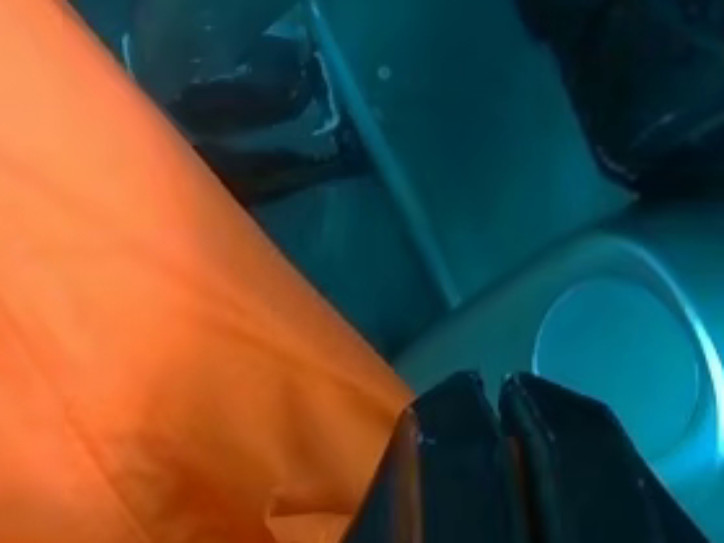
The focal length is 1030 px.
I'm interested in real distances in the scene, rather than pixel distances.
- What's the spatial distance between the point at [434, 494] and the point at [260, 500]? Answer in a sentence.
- From the point at [434, 494] to the point at [260, 500] it is 33 mm.
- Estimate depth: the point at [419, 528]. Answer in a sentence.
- The camera is separated from the point at [419, 528] by 73 mm.
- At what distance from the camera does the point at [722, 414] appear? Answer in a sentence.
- In this image, the depth of the point at [722, 414] is roughly 269 mm.
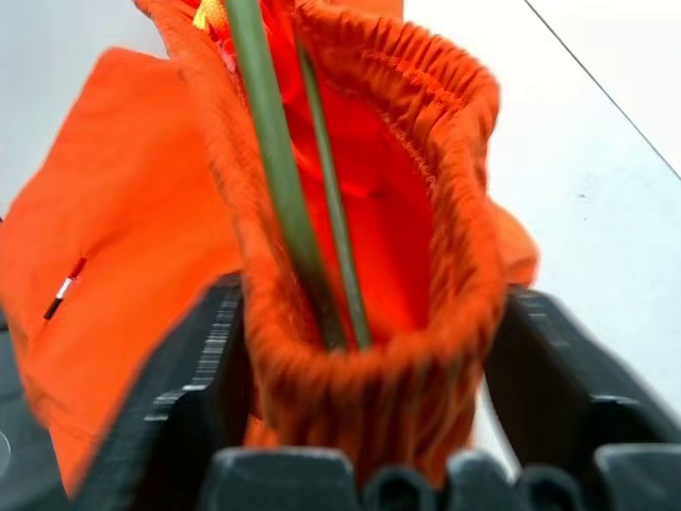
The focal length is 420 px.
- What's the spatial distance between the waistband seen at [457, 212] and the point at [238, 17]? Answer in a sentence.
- From the waistband seen at [457, 212] to the point at [238, 17] it is 60 mm.
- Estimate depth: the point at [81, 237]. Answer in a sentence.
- The camera is separated from the point at [81, 237] by 203 mm.
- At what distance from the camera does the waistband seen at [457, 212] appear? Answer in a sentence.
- In this image, the depth of the waistband seen at [457, 212] is roughly 69 mm.
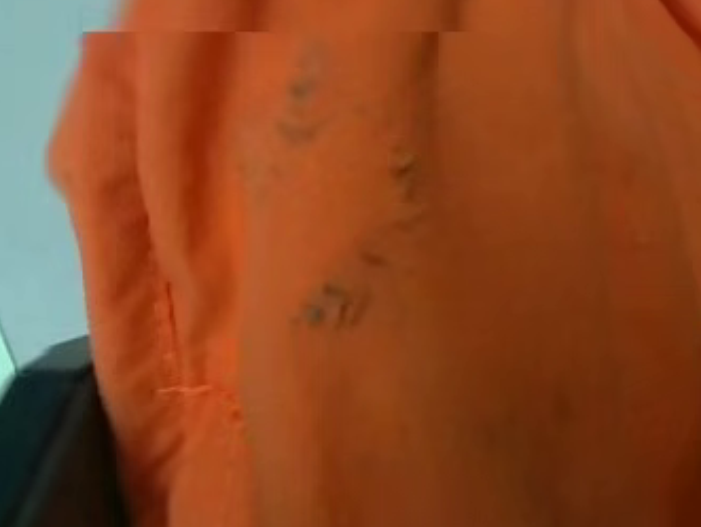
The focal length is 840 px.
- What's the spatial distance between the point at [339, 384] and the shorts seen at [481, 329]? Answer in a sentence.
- From the point at [339, 384] to the shorts seen at [481, 329] it is 15 mm.
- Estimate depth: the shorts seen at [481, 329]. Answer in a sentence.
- The camera is separated from the shorts seen at [481, 329] by 81 mm.
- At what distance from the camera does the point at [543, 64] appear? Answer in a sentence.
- In this image, the depth of the point at [543, 64] is roughly 92 mm.
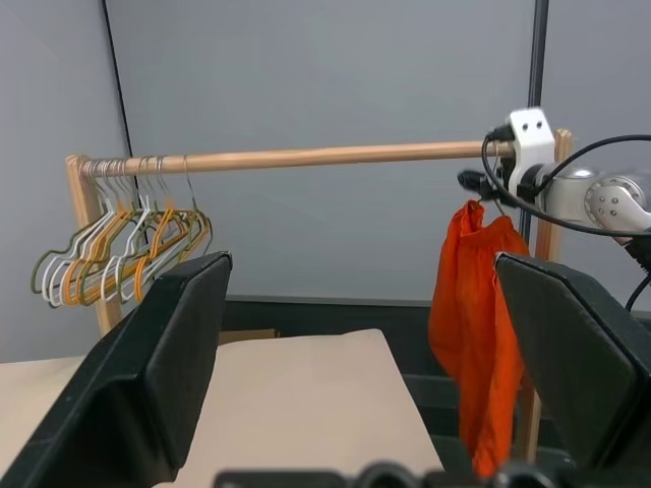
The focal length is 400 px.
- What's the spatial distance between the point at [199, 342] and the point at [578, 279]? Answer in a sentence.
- From the point at [199, 342] to the point at [578, 279] it is 76 mm.
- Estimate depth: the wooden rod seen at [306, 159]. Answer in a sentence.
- The camera is separated from the wooden rod seen at [306, 159] by 652 mm.
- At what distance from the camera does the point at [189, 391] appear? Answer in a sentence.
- In this image, the depth of the point at [189, 391] is roughly 75 mm.
